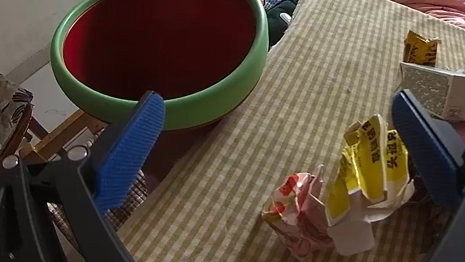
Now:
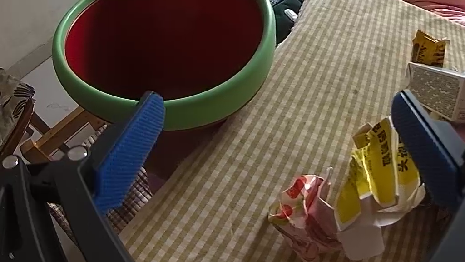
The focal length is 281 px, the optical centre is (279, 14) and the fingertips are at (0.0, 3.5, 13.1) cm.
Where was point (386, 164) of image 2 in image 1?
[375, 161]
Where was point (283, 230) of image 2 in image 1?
[276, 227]
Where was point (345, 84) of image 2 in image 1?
[337, 85]
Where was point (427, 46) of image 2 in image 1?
[419, 46]
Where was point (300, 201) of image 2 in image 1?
[293, 198]
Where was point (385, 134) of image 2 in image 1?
[375, 132]
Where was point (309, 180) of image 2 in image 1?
[301, 178]
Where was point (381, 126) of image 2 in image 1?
[370, 124]
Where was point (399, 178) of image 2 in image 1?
[388, 174]
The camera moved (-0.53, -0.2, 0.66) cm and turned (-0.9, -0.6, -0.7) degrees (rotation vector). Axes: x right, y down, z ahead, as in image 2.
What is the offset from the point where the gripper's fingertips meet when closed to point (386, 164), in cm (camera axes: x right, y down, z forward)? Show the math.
In image 1: (375, 161)
Lens distortion: too large to triangulate
Estimated depth ~ 14.8 cm
Right of the camera ~ 6.7 cm
Down from the camera ~ 9.4 cm
From the fingertips = (right, down, depth) - fingertips = (6.7, 9.4, 14.8) - (0.0, 3.5, 13.1) = (6.7, 5.9, 1.7) cm
Between the fingers? no
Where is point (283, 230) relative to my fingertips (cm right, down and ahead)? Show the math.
In image 1: (276, 227)
Lens distortion: too large to triangulate
Estimated depth ~ 15.0 cm
Right of the camera ~ 0.3 cm
Down from the camera ~ 14.9 cm
From the fingertips = (right, down, depth) - fingertips = (0.3, 14.9, 15.0) - (0.0, 3.5, 13.1) = (0.3, 11.4, 1.9) cm
Between the fingers? no
